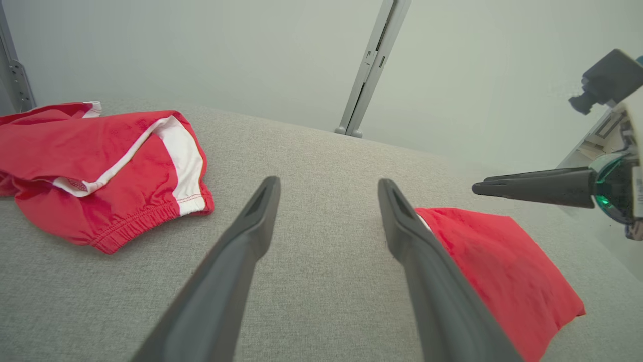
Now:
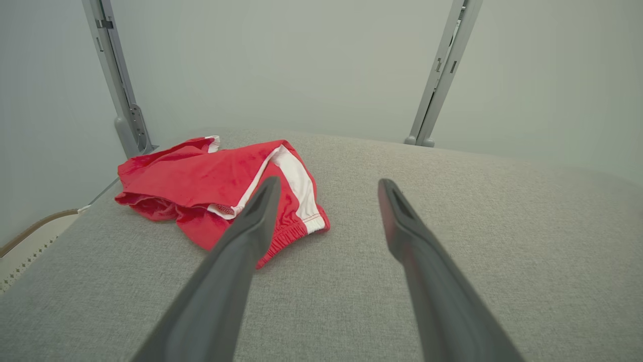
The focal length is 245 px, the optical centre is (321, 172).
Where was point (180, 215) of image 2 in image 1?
[19, 190]
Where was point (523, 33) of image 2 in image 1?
[443, 38]
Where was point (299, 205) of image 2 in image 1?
[178, 184]
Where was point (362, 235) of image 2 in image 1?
hidden
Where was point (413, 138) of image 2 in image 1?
[342, 128]
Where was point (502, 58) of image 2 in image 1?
[425, 58]
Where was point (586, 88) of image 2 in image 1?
[492, 95]
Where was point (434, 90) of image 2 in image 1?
[364, 82]
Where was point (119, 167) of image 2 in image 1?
out of view
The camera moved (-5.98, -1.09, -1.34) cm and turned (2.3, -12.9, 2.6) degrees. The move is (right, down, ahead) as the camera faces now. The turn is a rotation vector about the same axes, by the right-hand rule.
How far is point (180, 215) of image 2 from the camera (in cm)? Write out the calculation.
Same point in image 1: (19, 190)
Lens distortion: too large to triangulate
Depth: about 26.5 cm
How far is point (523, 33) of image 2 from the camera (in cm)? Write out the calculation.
Same point in image 1: (443, 38)
Lens distortion: too large to triangulate
Depth: about 68.0 cm
